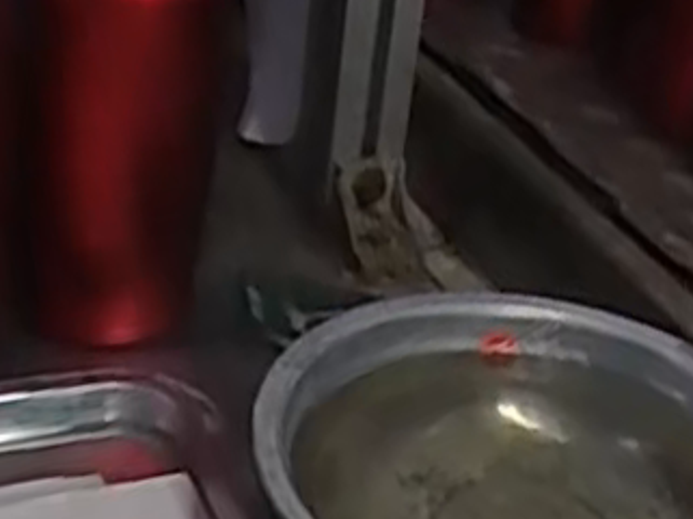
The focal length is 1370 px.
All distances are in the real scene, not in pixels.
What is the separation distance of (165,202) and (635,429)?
0.796 ft

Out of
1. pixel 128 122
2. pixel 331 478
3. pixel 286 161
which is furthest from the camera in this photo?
pixel 286 161

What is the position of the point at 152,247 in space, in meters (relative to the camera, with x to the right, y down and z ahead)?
(-0.089, -0.005, 0.634)

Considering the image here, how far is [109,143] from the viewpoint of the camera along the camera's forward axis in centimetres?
55.7

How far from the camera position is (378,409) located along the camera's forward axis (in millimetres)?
507

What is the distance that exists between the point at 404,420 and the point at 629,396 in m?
0.087

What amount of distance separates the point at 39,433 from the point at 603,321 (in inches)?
8.72

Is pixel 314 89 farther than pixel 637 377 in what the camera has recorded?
Yes

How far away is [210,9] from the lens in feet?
1.818

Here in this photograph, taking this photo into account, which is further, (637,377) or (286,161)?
(286,161)

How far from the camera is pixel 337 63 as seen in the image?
0.749 m

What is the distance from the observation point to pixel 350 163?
685mm

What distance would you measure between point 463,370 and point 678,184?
26.5 cm

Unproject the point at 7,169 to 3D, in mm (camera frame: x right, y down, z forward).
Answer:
(-134, -35, 551)

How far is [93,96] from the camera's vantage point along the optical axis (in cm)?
52.4

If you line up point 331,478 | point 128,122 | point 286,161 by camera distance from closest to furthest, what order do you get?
point 331,478 → point 128,122 → point 286,161

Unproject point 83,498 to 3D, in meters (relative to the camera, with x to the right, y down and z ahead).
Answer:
(-0.092, 0.084, 0.481)

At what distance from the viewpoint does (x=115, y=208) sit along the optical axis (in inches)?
23.41

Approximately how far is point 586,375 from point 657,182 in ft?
0.774

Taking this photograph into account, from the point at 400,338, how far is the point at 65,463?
13.4 cm

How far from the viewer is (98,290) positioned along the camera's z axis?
63.7 centimetres

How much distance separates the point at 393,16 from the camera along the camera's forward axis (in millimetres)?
718
